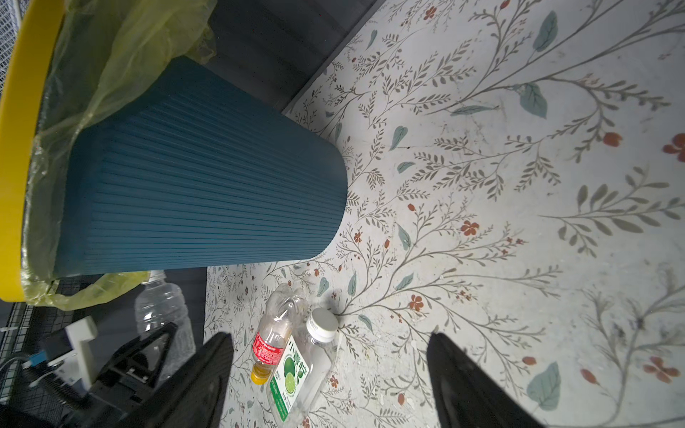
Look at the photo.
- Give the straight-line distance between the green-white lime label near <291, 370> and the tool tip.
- Around 0.282 meters to the green-white lime label near <291, 370>.
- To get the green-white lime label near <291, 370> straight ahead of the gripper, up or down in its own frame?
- To aim directly at the green-white lime label near <291, 370>, the end effector must shift, in its own frame, down.
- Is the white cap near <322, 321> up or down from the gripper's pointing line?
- For pointing at the white cap near <322, 321>, the required vertical shift in the gripper's own frame is down.
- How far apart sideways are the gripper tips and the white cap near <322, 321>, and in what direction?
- 0.008 meters left.
